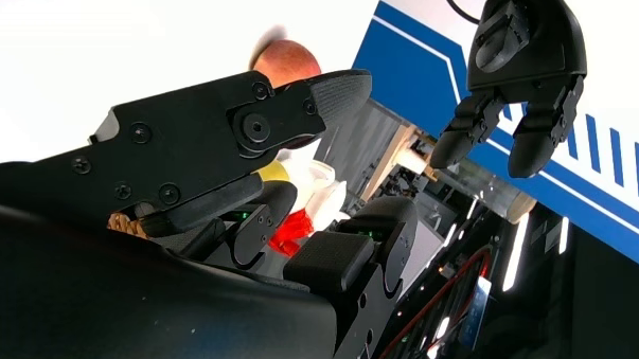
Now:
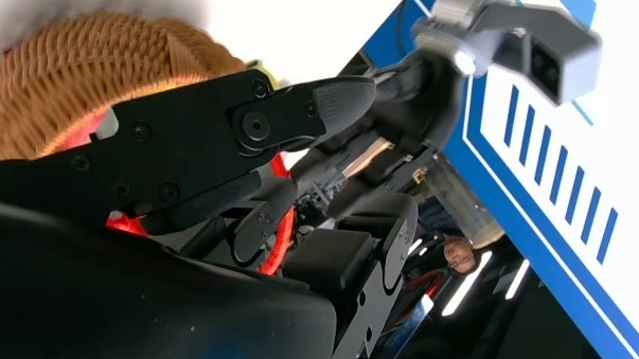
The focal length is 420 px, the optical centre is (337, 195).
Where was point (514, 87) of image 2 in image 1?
hidden
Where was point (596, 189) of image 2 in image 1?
[611, 130]
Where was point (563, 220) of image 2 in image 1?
[591, 171]
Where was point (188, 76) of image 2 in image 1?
hidden
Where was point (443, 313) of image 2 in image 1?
[504, 289]
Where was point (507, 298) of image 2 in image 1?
[560, 252]
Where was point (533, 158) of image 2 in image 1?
hidden
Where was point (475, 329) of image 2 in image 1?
[541, 294]
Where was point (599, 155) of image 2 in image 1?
[602, 97]
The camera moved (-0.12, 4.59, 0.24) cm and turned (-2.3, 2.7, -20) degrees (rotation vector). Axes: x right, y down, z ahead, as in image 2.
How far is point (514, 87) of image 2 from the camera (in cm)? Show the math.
Same point in image 1: hidden, so can't triangulate
Estimated depth ≈ 102.9 cm
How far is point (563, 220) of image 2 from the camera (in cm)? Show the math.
Same point in image 1: (591, 171)
Lens distortion: small
Without the rotation = (591, 171) rotated by (2.3, -2.7, 20) degrees = (561, 238)
Parallax in y = 238 - 220 = 18 px
Pixels from centre = 238 - 195 = 43 px
Depth = (focal length · move down - pixels from centre · move ahead) / parallax = (420 · 4.59 - 43 · 0.24) / 18 = (1927.8 - 10.32) / 18 = 1917.48 / 18 = 106.5 cm
